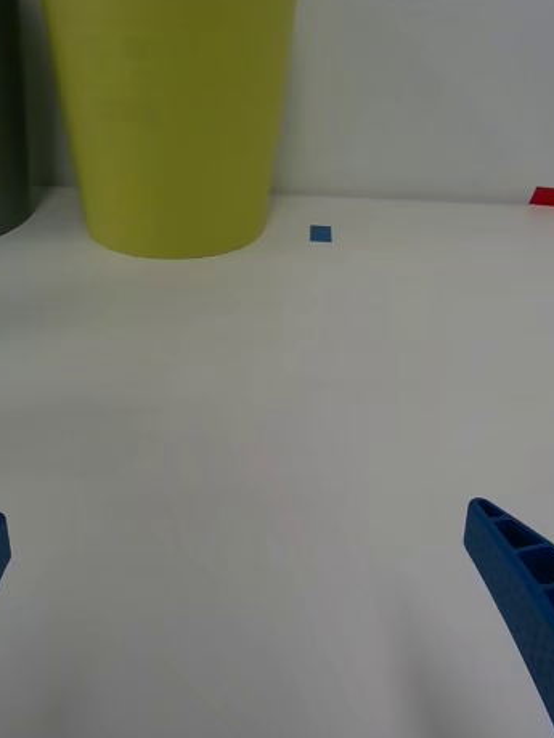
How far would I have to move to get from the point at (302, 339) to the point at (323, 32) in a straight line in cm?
About 32.4 cm.

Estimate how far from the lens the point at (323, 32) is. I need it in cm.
Around 55.7 cm.

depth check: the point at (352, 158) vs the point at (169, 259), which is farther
Farther: the point at (352, 158)

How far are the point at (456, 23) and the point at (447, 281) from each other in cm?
Around 25.1 cm, point to point.

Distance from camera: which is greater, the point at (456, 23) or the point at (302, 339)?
The point at (456, 23), it's more distant.

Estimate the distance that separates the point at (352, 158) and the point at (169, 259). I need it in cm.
Looks like 24.0 cm.

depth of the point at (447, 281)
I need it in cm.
The depth is 48.8 cm.

